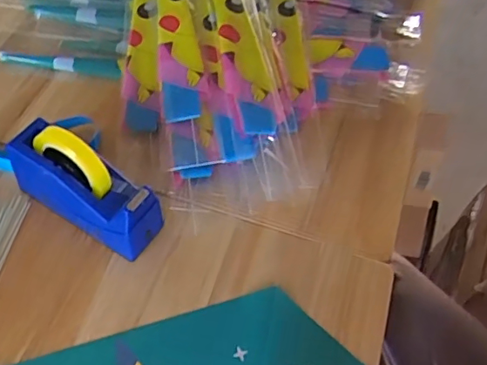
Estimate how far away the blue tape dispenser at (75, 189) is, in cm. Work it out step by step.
Endpoints: (12, 139), (156, 235)
Real span ≈ 22.0 cm
Span in the image = √((156 - 12)² + (235 - 139)²) = 173 px
Focal length ≈ 540 px
Distance from the camera = focal length × real span / span in the image = 540 × 22.0 / 173 = 68.7 cm
